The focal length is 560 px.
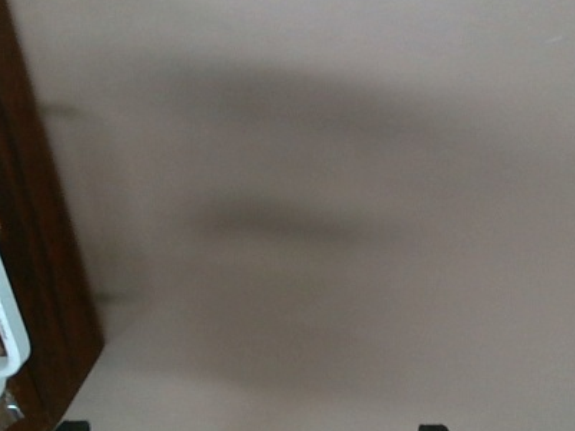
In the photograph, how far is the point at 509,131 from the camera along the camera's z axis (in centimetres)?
43.1

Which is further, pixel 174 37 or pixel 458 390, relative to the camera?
pixel 458 390

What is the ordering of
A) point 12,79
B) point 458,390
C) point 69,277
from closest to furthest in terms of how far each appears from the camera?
point 12,79 < point 69,277 < point 458,390

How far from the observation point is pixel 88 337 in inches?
19.75

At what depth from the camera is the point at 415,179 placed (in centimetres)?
45.2

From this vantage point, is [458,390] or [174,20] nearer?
[174,20]

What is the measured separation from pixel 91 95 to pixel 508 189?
34.2 cm

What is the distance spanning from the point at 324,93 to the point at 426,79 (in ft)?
0.252

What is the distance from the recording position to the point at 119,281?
19.98 inches

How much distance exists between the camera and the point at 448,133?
43.5 cm

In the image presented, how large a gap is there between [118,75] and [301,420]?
0.375 metres

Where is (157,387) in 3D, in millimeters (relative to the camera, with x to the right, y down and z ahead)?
(-132, 174, 559)

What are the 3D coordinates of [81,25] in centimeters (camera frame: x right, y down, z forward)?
(-15.3, -14.2, 41.6)

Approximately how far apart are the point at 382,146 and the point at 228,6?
157 millimetres

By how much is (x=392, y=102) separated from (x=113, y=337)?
0.338 meters

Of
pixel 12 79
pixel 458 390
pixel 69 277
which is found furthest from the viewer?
pixel 458 390

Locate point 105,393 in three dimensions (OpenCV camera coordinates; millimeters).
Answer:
(-186, 182, 565)

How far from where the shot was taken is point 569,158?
437 mm

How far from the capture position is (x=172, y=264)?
1.632 feet

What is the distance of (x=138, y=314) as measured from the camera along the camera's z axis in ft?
1.713

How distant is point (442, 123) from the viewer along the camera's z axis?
43.1 centimetres

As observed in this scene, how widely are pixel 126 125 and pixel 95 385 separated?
0.280m

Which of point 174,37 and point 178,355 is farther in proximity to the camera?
point 178,355
